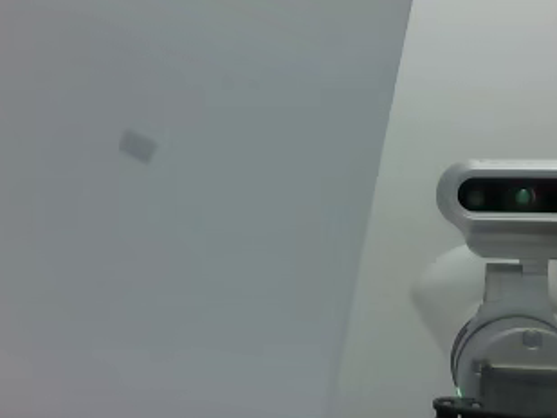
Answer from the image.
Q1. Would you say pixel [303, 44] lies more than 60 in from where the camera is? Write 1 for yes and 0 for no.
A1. 0

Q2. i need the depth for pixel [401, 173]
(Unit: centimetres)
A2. 253.5 cm

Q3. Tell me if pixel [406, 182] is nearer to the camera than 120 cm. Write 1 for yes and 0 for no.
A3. 0

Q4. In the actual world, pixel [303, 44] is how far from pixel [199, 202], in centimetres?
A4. 15.8 cm

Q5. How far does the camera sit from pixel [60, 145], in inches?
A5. 36.5 in

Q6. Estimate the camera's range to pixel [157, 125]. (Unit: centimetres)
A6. 91.9 cm

